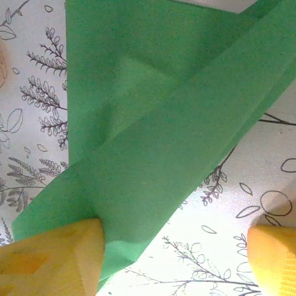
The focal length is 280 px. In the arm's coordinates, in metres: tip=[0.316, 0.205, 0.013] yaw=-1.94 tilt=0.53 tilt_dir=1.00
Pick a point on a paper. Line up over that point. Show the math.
Paper: at (162, 118)
Spot straight below the gripper: (192, 217)
Error right in the picture ~ -0.004 m
Error up in the picture ~ 0.039 m
Picture right, in the arm's axes = (cos(yaw), sin(yaw)) = (cos(-1.94), sin(-1.94)) = (-0.361, -0.933)
Picture up, in the arm's axes = (-sin(yaw), cos(yaw)) = (0.933, -0.361)
Move = error right * picture right + error up * picture up = -0.004 * (-0.361, -0.933) + 0.039 * (0.933, -0.361) = (0.038, -0.010) m
Goal = tip + move = (0.316, 0.205) + (0.038, -0.010) = (0.354, 0.195) m
Distance to move = sqrt(0.038**2 + (-0.010)**2) = 0.039 m
Already lined up (within 0.02 m)? 0.039 >= 0.02, so no
